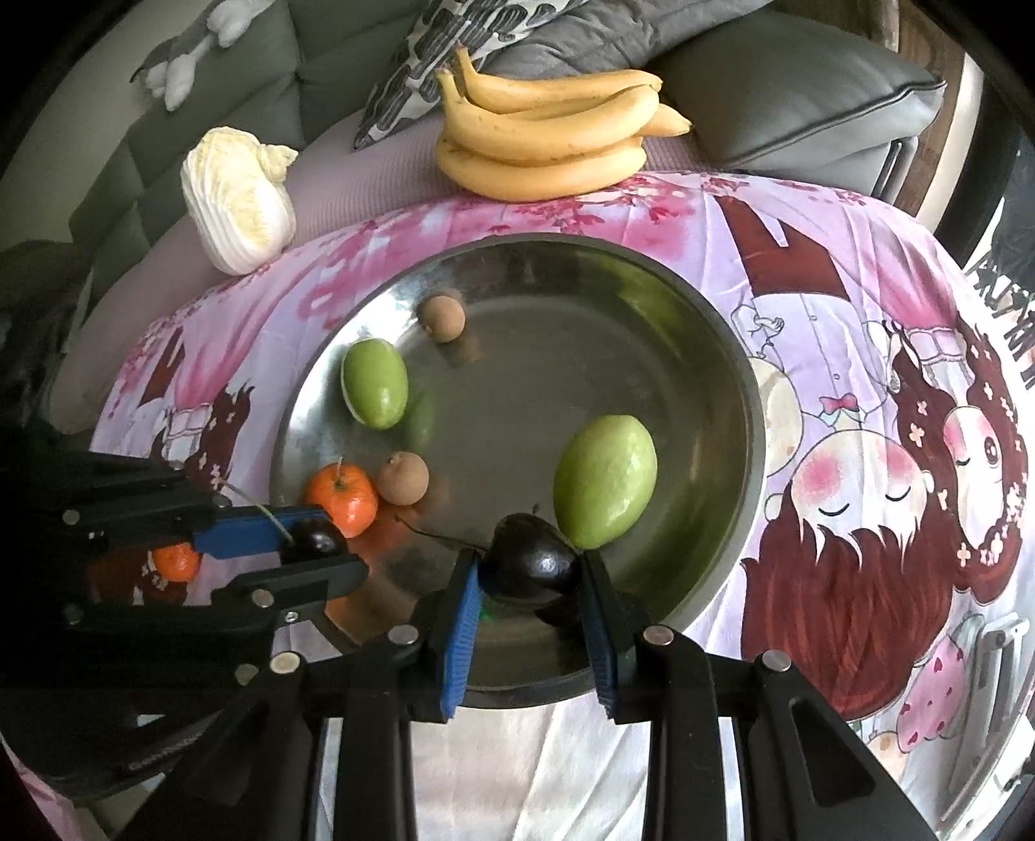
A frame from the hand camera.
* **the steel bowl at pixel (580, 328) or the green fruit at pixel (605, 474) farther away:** the steel bowl
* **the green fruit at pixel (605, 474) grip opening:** 40mm
